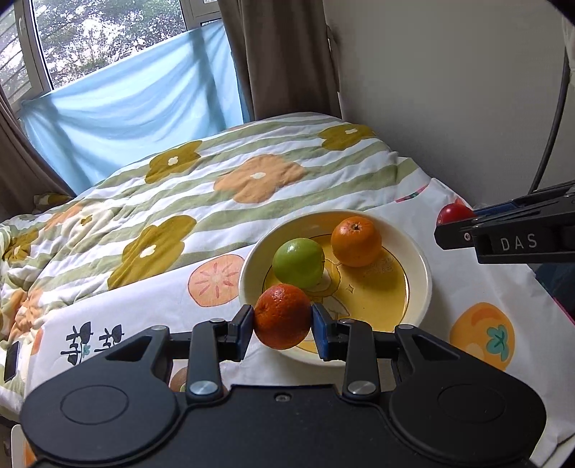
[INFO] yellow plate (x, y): [419, 259]
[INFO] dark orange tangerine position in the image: [283, 317]
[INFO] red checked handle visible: False.
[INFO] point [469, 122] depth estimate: 62.1 centimeters.
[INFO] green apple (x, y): [298, 263]
